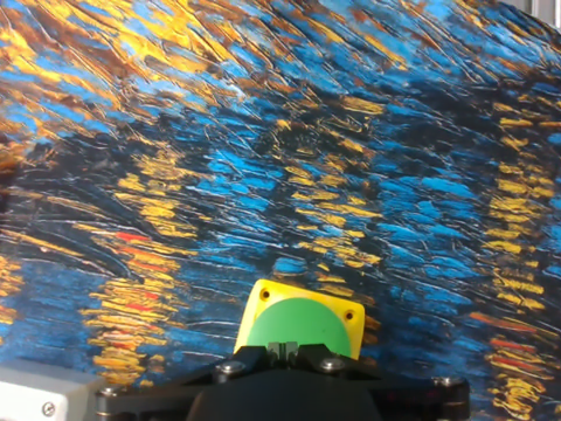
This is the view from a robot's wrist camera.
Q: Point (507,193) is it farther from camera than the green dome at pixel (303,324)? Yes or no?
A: yes
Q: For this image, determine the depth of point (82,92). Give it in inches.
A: approx. 16.2 in
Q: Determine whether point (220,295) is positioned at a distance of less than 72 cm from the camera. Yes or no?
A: yes
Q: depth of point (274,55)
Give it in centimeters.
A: approx. 41.5 cm
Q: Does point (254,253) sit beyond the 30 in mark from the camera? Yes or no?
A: no
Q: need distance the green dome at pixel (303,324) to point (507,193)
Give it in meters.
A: approx. 0.202 m
